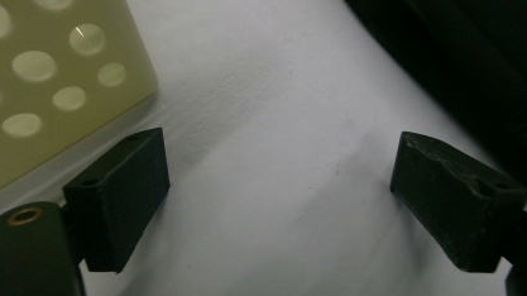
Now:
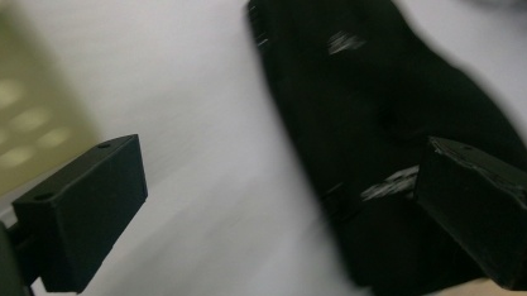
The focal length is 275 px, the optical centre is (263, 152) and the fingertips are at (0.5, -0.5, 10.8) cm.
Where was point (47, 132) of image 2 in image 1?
[103, 65]
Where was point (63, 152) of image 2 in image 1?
[121, 97]
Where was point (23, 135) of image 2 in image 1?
[76, 64]
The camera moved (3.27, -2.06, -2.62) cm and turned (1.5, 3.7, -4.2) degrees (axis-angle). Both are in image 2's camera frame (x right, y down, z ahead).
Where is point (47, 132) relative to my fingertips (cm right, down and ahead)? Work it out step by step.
Match in image 1: (103, 65)
Lens distortion: small
Corrected for the turn = (103, 65) rotated by (-1.5, -3.7, 4.2) degrees = (87, 57)
Parallax in y = 57 - 132 = -75 px
Pixels from centre = 57 - 152 = -95 px
Depth = (focal length * move down - pixels from centre * move ahead) / parallax = (275 * (-2.06) - (-95) * (-2.62)) / (-75) = (-566.5 - 248.9) / (-75) = -815.4 / (-75) = 10.9 cm
Right of the camera = (x - centre x) * depth / focal length = (47 - 263) * 10.9 / 275 = -8.6 cm
Down from the camera = (y - centre y) * depth / focal length = (132 - 152) * 10.9 / 275 = -0.8 cm
From the fingertips = (right, down, depth) - fingertips = (-8.6, -0.8, 10.9) - (0.5, -0.5, 10.8) = (-9.1, -0.3, 0.1) cm
Between the fingers? no
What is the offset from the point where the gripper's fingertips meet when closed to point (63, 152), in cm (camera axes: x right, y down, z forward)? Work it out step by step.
Match in image 1: (121, 97)
Lens distortion: small
Corrected for the turn = (121, 97) rotated by (-1.5, -3.7, 4.2) degrees = (103, 91)
Parallax in y = 91 - 152 = -61 px
Pixels from centre = 91 - 152 = -61 px
Depth = (focal length * move down - pixels from centre * move ahead) / parallax = (275 * (-2.06) - (-61) * (-2.62)) / (-61) = (-566.5 - 159.82) / (-61) = -726.32 / (-61) = 11.9 cm
Right of the camera = (x - centre x) * depth / focal length = (63 - 263) * 11.9 / 275 = -8.7 cm
Down from the camera = (y - centre y) * depth / focal length = (152 - 152) * 11.9 / 275 = 0.0 cm
From the fingertips = (right, down, depth) - fingertips = (-8.7, 0.0, 11.9) - (0.5, -0.5, 10.8) = (-9.2, 0.5, 1.1) cm
Between the fingers? no
